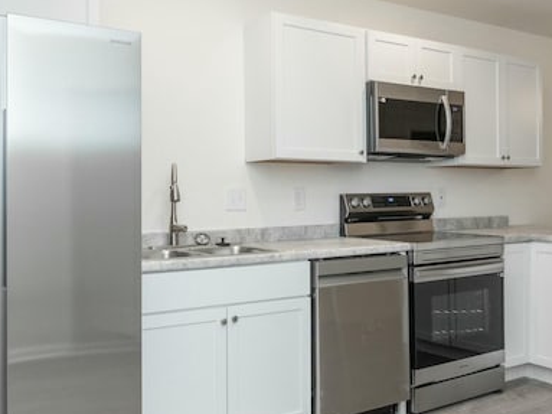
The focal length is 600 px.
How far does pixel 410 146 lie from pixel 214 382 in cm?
179

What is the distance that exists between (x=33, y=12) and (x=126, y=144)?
0.71 metres

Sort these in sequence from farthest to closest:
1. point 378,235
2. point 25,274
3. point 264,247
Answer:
point 378,235, point 264,247, point 25,274

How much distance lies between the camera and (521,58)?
4.43 metres

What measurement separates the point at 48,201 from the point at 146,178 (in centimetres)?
106

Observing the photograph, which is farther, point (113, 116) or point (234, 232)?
point (234, 232)

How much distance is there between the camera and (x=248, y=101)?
329 cm

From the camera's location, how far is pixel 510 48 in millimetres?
4552

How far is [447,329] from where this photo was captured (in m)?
3.20

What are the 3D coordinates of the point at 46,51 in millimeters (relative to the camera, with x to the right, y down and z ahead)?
(-743, -505, 1947)

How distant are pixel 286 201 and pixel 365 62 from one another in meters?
0.90

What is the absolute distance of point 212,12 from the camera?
3218 millimetres

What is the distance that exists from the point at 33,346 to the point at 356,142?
204 centimetres

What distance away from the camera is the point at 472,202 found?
4.32 m

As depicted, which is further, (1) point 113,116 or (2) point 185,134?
(2) point 185,134

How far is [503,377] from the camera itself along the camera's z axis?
3.48 metres

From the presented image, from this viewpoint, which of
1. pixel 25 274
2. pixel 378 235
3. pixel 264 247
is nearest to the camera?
pixel 25 274

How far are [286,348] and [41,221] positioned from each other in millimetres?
1254

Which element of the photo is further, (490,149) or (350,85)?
(490,149)

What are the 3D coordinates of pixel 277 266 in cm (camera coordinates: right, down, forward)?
(1, 26, 266)

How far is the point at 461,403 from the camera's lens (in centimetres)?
326

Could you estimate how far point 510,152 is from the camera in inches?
159

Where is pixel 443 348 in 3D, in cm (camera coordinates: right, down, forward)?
(89, 75, 317)
